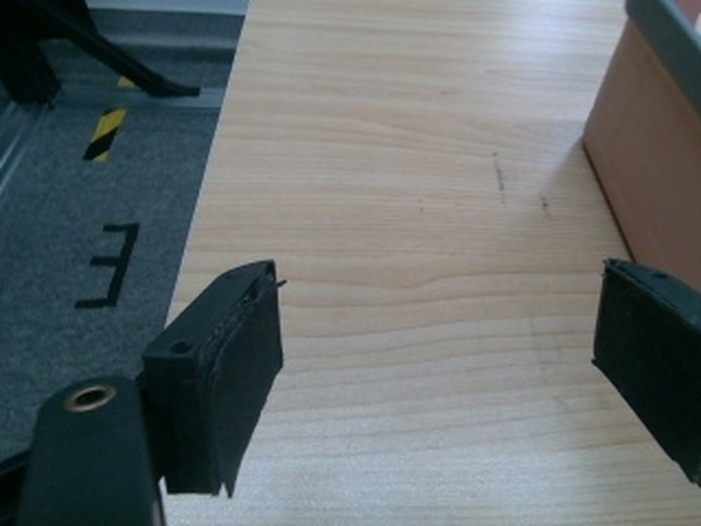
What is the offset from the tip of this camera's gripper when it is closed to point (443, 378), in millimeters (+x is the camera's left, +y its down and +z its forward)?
(-16, 36, 65)

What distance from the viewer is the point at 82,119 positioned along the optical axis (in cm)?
116.8

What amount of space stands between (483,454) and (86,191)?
107.4cm

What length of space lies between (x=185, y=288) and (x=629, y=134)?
0.208 metres

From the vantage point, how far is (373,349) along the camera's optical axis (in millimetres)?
184

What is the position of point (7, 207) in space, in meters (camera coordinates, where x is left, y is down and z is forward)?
(0.683, -0.112, 1.007)

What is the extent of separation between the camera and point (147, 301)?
0.879 m

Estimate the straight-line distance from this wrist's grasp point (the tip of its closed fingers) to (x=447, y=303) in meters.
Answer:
0.088

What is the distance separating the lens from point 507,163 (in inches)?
9.83

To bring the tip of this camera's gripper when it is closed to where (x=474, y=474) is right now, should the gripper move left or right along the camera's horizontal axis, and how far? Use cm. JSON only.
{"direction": "right", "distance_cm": 2.2}

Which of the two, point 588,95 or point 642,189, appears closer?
point 642,189

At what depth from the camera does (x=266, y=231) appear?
0.722 ft

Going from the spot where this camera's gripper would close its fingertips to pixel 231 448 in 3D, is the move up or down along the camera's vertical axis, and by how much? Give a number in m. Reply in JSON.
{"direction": "down", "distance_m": 0.022}

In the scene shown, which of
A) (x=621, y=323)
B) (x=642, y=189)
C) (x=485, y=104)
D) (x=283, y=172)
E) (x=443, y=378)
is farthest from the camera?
(x=485, y=104)

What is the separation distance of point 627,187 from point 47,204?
1091 millimetres

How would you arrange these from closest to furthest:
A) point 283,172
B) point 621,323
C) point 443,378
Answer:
1. point 621,323
2. point 443,378
3. point 283,172

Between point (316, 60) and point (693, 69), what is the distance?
213 millimetres

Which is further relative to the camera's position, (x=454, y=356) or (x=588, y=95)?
(x=588, y=95)

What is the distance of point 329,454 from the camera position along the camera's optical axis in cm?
16.1

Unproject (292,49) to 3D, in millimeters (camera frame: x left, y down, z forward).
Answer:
(37, -138, 310)

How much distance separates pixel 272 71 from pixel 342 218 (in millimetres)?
127

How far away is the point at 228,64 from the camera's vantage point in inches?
50.58

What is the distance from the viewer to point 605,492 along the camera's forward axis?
15.2 cm

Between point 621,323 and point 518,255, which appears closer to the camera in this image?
point 621,323

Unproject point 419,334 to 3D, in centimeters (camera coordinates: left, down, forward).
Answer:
(-2.8, 2.8, 18.8)

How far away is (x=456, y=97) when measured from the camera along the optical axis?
0.930 ft

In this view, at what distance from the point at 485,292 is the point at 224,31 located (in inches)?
55.25
